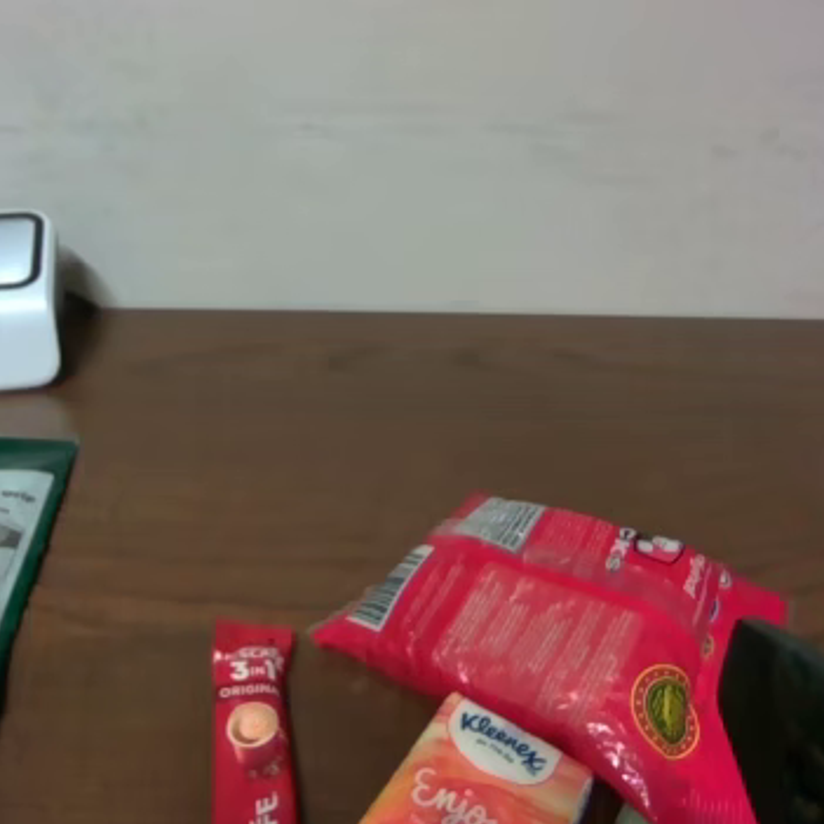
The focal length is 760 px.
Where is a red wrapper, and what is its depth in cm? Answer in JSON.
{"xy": [252, 794], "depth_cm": 24.8}
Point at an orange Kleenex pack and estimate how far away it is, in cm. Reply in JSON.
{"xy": [487, 787], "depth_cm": 23.1}
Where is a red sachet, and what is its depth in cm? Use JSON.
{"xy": [555, 613], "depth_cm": 27.5}
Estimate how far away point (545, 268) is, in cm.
58.9
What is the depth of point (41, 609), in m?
0.335
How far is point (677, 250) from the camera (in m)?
0.578
